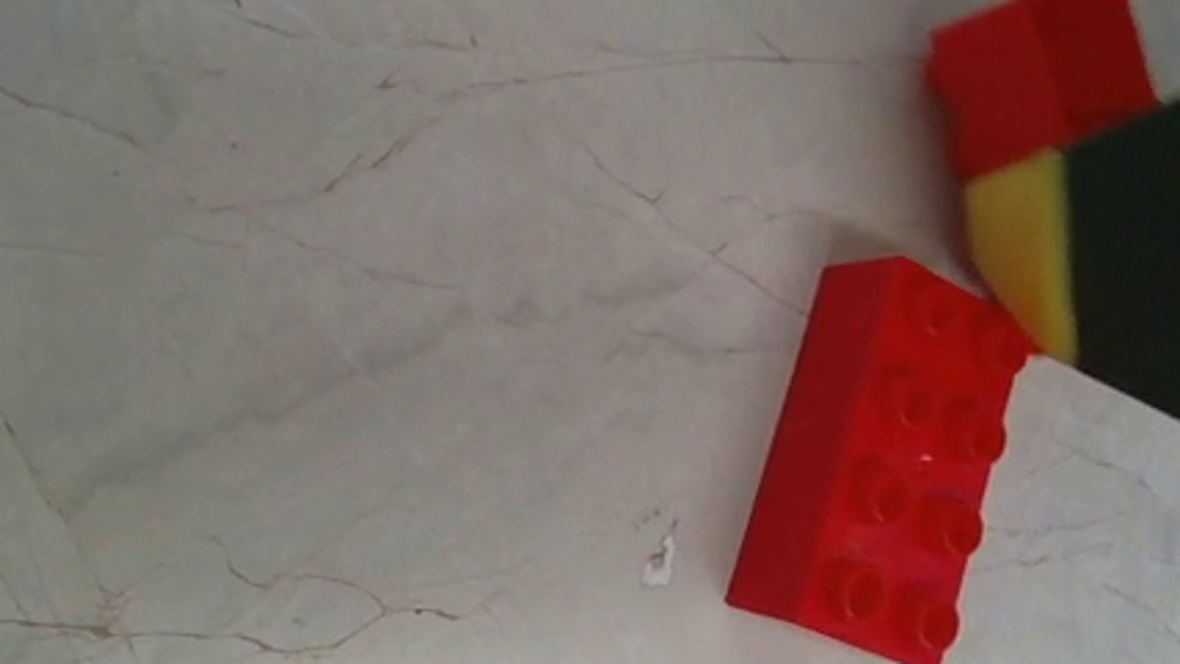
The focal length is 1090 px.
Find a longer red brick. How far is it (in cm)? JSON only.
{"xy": [878, 472], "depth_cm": 17.4}
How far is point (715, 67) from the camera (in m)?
0.189
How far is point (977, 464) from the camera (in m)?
0.184
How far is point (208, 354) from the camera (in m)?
0.153
